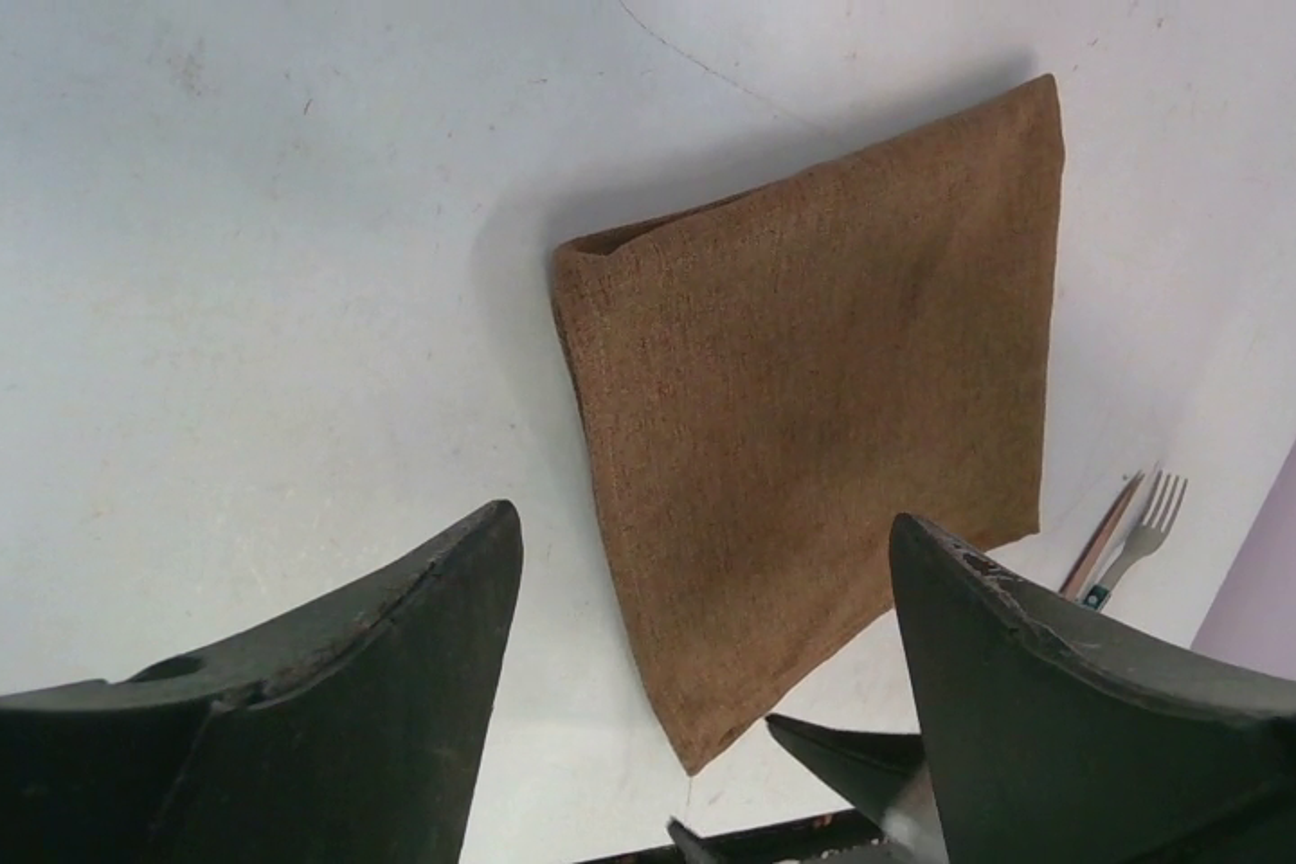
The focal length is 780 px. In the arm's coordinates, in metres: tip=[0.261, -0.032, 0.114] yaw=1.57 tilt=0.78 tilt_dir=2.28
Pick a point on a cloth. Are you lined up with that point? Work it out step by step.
Cloth: pixel (803, 324)
Spot straight below the gripper: (488, 382)
Gap right in the picture ~ 0.119 m
Gap up in the picture ~ -0.001 m
Picture right, in the arm's axes = (cos(yaw), sin(yaw)) = (cos(1.57), sin(1.57)) = (0.001, 1.000)
Picture up, in the arm's axes = (-sin(yaw), cos(yaw)) = (-1.000, 0.001)
Move = gap right * picture right + gap up * picture up = 0.119 * (0.001, 1.000) + (-0.001) * (-1.000, 0.001) = (0.001, 0.119) m
Goal = tip + move = (0.261, -0.032) + (0.001, 0.119) = (0.262, 0.087) m
Length of the move = sqrt(0.001**2 + 0.119**2) = 0.119 m
Lined up (within 0.02 m)? 0.119 >= 0.02, so no
